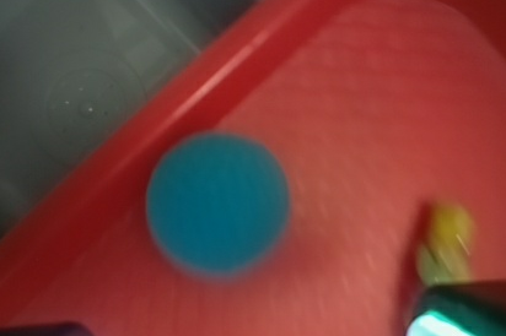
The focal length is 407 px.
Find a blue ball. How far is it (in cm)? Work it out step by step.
Pixel: (217, 204)
Edges: (146, 204), (288, 204)
Size in the image = 288 - 146 = 142 px
Physical size ≈ 3.8 cm
Distance from the camera = focal length × physical size / size in the image = 407 × 3.8 / 142 = 10.9 cm
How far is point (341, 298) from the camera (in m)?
0.14
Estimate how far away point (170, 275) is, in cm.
13.3
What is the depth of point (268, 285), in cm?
13.6
